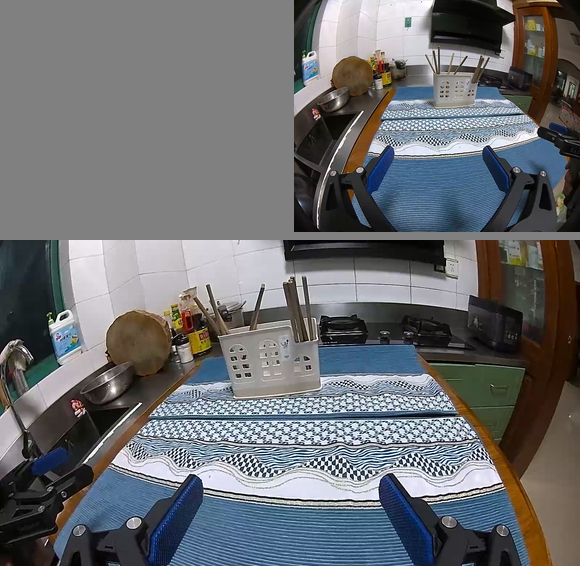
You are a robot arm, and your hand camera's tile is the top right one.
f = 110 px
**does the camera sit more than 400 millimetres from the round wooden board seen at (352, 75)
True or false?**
true

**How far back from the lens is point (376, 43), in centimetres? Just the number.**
89.6

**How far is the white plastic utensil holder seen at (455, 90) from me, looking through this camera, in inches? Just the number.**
17.1

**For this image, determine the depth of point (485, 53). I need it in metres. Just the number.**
1.164

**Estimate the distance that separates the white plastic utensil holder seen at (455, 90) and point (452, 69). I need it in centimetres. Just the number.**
89.7

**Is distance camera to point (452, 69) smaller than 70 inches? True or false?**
true

